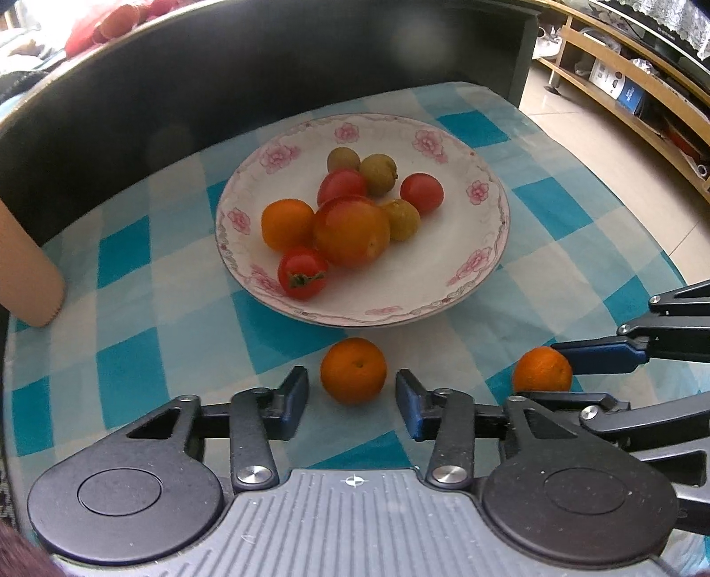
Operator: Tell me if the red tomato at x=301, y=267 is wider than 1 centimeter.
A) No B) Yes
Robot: B) Yes
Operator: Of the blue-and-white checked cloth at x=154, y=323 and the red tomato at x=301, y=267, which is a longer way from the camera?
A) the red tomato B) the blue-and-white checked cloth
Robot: B) the blue-and-white checked cloth
